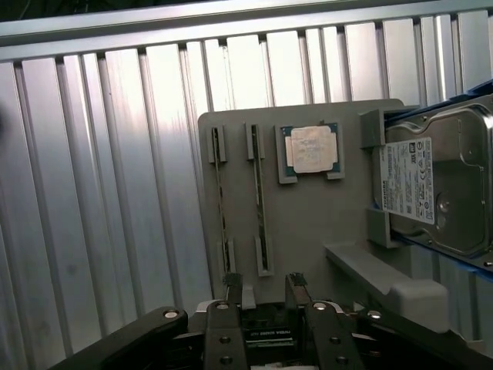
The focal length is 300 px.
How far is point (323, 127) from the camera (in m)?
0.286
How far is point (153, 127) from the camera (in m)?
0.302
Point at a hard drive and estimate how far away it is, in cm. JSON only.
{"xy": [434, 171], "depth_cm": 20.6}
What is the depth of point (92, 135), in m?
0.299
